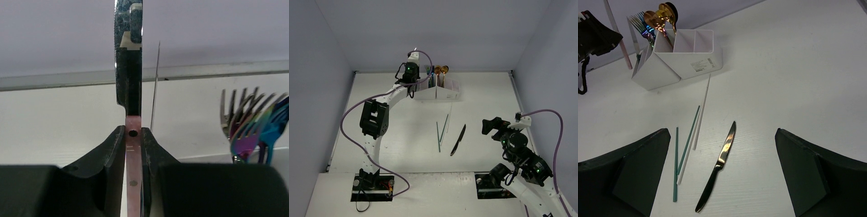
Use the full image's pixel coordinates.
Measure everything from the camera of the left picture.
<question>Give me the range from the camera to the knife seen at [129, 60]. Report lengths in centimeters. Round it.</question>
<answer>13 cm</answer>
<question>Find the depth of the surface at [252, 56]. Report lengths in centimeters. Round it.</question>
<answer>34 cm</answer>
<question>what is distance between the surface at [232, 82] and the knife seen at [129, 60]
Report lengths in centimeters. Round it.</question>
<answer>27 cm</answer>
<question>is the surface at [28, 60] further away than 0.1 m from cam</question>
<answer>yes</answer>
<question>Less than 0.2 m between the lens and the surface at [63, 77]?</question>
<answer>no</answer>
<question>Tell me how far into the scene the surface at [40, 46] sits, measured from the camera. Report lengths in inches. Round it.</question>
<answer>11 in</answer>
